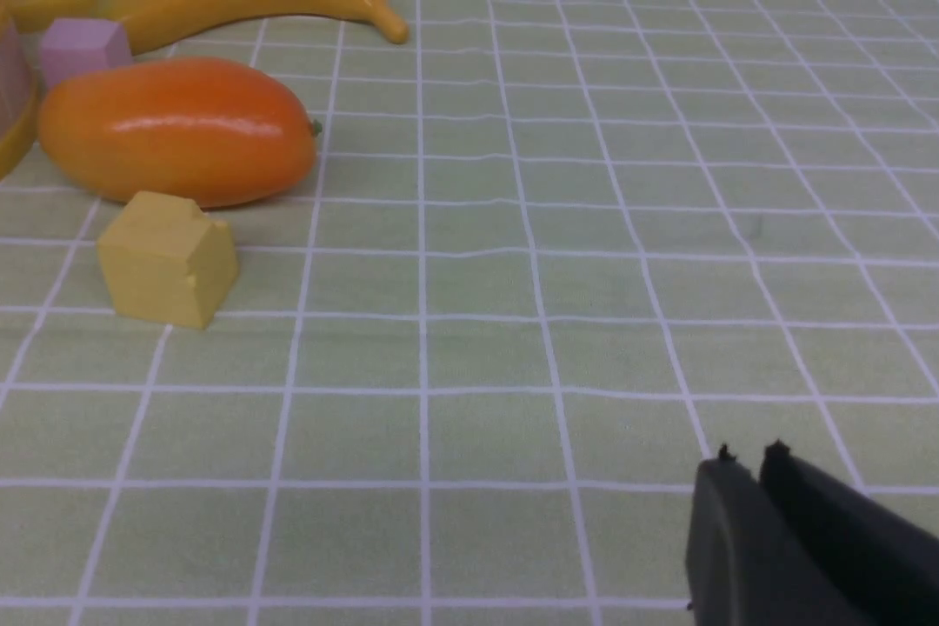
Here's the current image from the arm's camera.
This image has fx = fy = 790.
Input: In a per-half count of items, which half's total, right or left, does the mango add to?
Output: left
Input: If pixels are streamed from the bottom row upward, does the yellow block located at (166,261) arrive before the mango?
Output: yes
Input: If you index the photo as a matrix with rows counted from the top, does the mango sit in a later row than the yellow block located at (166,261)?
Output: no
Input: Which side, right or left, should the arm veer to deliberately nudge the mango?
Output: left
